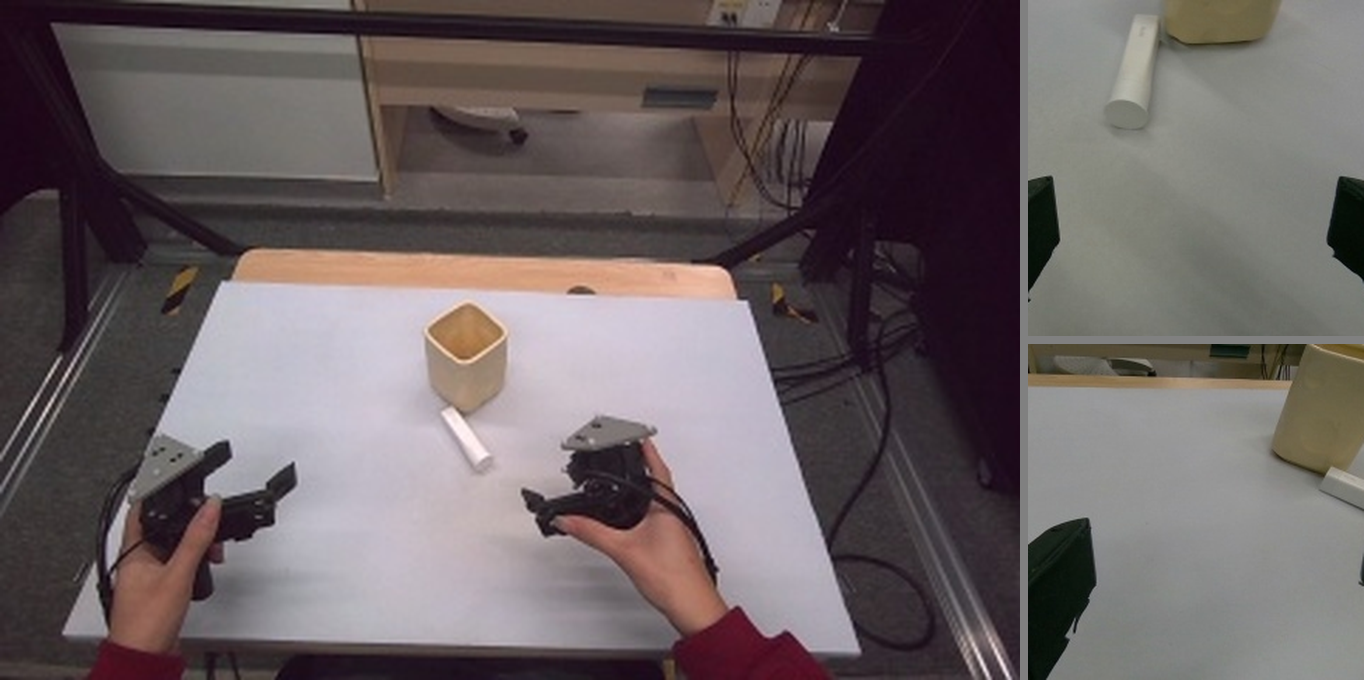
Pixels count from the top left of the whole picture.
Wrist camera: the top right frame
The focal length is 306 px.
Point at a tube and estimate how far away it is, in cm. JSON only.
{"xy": [1135, 75], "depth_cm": 18.6}
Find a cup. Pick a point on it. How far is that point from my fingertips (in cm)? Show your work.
Where the fingertips would meet: pixel (1189, 185), depth ≈ 11.2 cm
Cup: pixel (1223, 20), depth ≈ 20.5 cm
Forward = object depth - fingertip depth = 20.5 - 11.2 = 9.3 cm
Right of the fingertips ≈ 3.1 cm
Down from the fingertips ≈ -10.6 cm
Total distance = sqrt(forward^2 + right^2 + down^2) = sqrt(9.3^2 + 3.1^2 + (-10.6)^2) = 14.4 cm
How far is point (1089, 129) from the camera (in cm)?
19.3
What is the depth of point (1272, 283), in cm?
14.7
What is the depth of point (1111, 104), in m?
0.176
